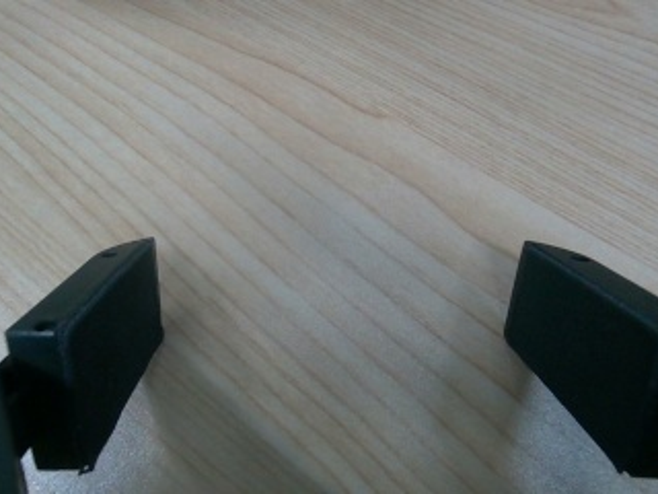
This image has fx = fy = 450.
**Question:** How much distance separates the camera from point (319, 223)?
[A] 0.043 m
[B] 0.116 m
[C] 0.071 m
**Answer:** B

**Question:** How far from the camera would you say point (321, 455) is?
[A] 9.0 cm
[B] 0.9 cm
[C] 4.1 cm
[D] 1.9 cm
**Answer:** A

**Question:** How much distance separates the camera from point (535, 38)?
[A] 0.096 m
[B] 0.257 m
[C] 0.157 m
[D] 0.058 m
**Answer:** C

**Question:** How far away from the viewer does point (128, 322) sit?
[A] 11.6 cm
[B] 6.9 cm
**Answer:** B

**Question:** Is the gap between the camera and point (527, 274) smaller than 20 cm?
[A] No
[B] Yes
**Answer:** B

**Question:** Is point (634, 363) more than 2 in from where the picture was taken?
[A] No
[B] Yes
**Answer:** B

